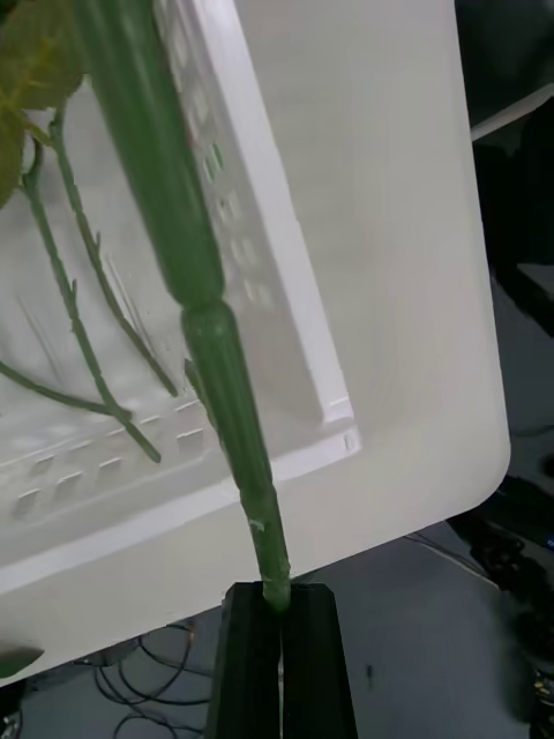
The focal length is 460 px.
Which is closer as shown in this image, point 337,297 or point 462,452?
point 337,297

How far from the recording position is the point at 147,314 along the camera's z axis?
0.987ft

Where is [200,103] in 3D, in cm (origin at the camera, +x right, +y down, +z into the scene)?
(-3.4, -12.8, 21.5)

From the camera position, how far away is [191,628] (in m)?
1.204

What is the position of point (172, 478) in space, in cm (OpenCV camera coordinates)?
(-5.2, 5.7, 24.0)

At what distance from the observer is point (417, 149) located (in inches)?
12.24

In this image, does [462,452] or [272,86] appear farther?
[462,452]

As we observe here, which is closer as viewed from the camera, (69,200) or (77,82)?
(77,82)

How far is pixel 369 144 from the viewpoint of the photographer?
0.304 m

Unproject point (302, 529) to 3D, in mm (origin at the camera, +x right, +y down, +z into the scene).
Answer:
(26, 132, 378)

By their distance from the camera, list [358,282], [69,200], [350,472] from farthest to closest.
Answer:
[350,472] → [358,282] → [69,200]

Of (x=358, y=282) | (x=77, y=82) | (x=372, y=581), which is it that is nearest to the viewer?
(x=77, y=82)

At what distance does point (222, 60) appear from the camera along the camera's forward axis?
182 mm

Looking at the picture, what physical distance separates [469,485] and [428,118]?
0.974 feet

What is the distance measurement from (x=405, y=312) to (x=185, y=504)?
0.712 feet

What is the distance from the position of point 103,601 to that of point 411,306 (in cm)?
33.6

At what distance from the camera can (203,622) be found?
3.957ft

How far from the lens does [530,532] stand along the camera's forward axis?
1.787 feet

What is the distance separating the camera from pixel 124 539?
22.2 centimetres

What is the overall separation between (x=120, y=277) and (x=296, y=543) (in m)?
0.252

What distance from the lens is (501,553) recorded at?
1.851ft

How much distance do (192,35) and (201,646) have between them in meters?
1.381

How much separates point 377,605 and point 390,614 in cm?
6.3
